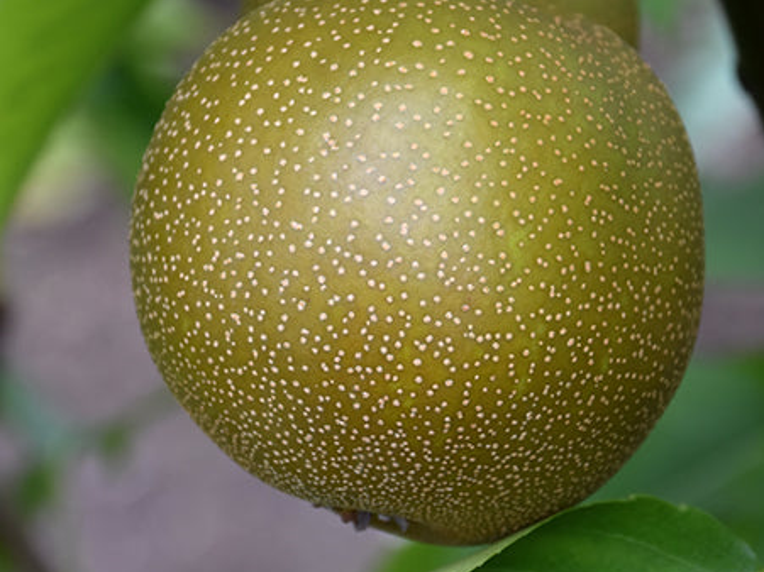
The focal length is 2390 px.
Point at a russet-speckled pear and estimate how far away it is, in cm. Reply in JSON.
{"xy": [422, 253], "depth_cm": 31.3}
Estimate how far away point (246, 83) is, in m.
0.329
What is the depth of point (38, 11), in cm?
44.6
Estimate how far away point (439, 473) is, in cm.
32.6
